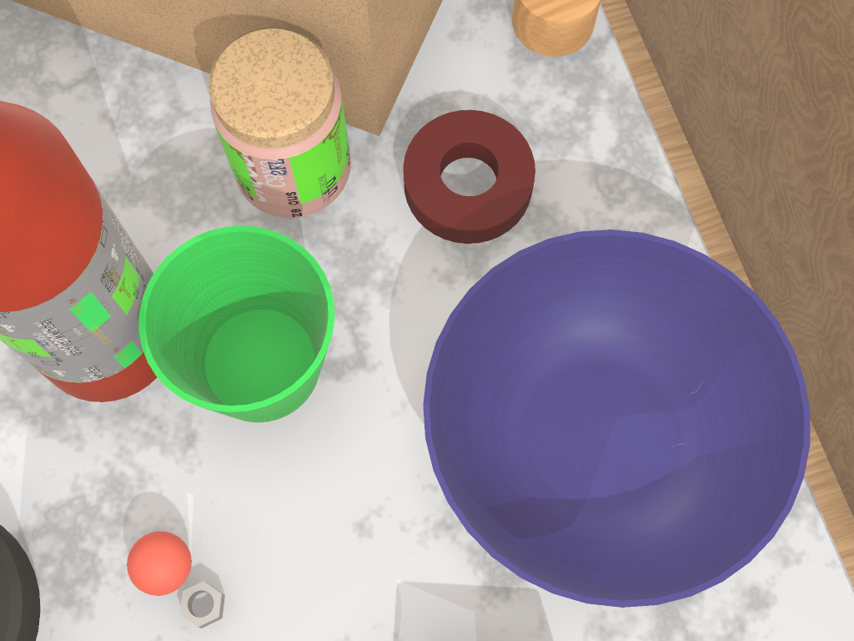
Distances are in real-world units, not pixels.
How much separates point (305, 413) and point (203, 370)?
58 millimetres

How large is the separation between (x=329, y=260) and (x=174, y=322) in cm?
10.0

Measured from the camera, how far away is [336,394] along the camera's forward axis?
0.62 metres

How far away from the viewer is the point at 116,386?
59.7 cm

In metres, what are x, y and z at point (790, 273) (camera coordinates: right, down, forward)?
(0.423, -0.055, 1.370)

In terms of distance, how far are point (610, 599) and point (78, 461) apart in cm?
27.9

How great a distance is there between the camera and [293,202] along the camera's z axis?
0.62 m

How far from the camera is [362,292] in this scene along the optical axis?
0.64m

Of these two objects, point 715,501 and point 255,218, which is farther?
point 255,218

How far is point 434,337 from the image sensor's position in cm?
62.8

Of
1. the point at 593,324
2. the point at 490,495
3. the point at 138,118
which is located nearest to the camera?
the point at 490,495

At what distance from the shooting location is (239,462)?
608 millimetres

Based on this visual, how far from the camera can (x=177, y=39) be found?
65.3cm

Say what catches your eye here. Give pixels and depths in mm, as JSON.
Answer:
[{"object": "cup", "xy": [238, 322], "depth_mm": 627}, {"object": "nut", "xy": [190, 597], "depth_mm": 579}]

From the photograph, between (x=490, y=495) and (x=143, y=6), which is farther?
(x=143, y=6)

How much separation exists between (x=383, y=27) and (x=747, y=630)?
34.8 cm

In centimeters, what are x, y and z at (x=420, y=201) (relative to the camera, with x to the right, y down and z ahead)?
(-0.3, -6.4, 63.2)

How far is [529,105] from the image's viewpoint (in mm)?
671
